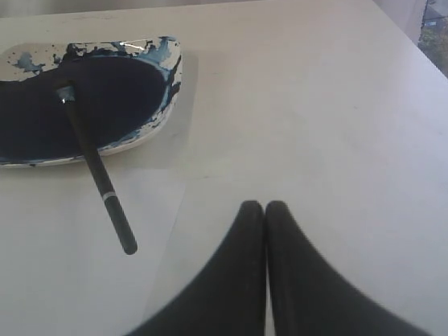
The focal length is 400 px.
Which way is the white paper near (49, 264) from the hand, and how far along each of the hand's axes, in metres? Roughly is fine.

You'd move 0.15 m left, 0.12 m down and 0.14 m forward.

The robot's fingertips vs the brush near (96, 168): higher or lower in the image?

The robot's fingertips are lower in the image.

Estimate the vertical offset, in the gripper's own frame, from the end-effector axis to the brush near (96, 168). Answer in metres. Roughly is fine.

In the gripper's own frame, the vertical correction needed to align with the brush near (96, 168) is 0.07 m down.

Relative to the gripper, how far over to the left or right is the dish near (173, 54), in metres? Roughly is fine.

Best guess: 0.10 m left.

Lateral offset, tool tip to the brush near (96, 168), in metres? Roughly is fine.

That's 0.13 m left.

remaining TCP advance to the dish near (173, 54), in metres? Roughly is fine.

Something like 0.40 m.

